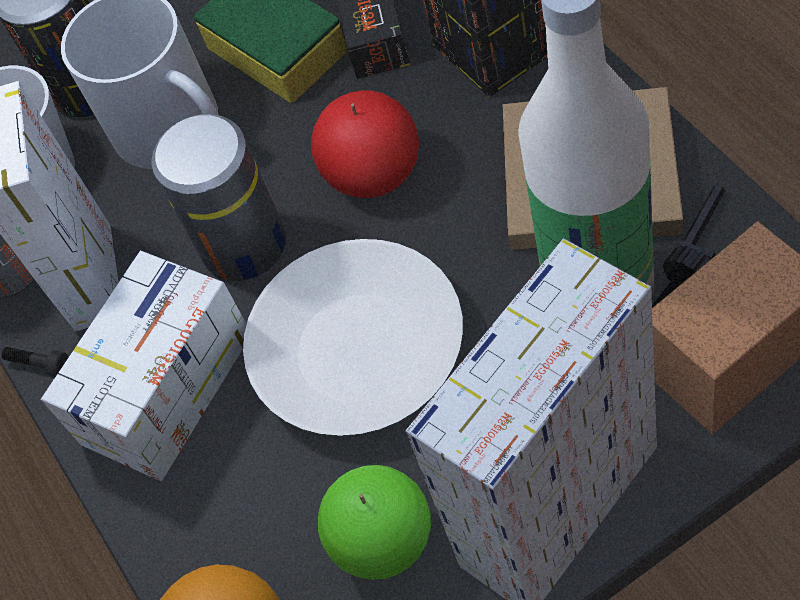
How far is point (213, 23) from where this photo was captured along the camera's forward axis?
3.624 feet

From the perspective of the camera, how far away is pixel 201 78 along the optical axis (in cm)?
106.8

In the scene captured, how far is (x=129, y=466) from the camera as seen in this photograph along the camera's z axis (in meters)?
0.956

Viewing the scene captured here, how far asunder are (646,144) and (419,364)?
0.792 feet

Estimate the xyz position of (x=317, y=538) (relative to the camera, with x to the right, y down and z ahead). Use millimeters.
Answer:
(-54, 157, 907)

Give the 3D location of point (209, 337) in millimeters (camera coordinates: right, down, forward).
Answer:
(-130, 26, 942)

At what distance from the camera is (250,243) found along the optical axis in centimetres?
98.4

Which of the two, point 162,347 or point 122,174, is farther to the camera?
point 122,174

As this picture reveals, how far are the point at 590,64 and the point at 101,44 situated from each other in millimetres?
478

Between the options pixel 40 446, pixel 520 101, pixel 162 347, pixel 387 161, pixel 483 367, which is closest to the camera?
pixel 483 367

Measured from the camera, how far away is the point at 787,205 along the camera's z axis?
194.4cm

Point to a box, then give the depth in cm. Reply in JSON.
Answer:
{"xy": [148, 365], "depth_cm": 91.0}

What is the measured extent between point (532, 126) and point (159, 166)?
10.90 inches

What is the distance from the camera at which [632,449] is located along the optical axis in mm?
853

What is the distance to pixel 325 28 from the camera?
3.546 feet

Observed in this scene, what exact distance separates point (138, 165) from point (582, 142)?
1.456 ft

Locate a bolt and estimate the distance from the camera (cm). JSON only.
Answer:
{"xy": [37, 359], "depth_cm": 100.1}

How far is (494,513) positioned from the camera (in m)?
0.717

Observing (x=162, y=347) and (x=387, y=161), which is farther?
(x=387, y=161)
